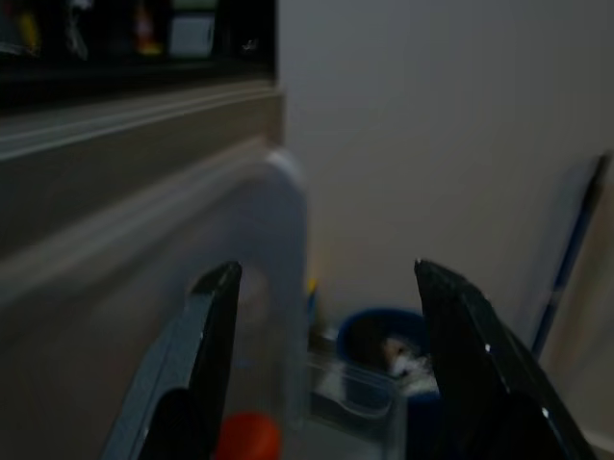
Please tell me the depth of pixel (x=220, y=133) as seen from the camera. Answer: 20.5 centimeters from the camera.
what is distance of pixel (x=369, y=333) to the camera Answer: About 87.3 centimeters.
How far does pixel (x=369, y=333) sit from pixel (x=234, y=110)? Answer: About 74.8 centimeters, straight-line.
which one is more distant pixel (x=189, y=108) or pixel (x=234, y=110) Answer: I think pixel (x=234, y=110).
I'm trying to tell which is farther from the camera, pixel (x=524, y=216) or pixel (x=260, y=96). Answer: Pixel (x=524, y=216) lies farther out.
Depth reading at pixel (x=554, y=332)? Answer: About 81.5 centimeters.
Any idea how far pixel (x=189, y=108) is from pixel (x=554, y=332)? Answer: Best guess: 90.3 centimeters.
